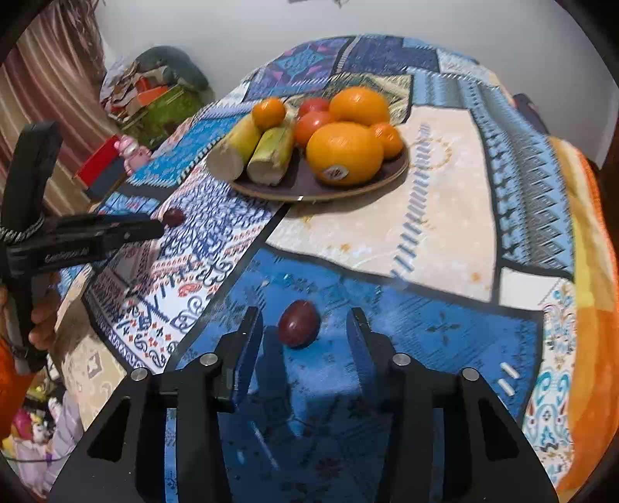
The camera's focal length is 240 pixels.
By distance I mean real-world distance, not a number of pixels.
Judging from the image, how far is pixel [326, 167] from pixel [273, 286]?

around 0.096 m

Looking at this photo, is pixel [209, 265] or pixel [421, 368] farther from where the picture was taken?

pixel [209, 265]

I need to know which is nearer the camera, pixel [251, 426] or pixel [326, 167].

pixel [251, 426]

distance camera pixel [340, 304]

around 0.138 m

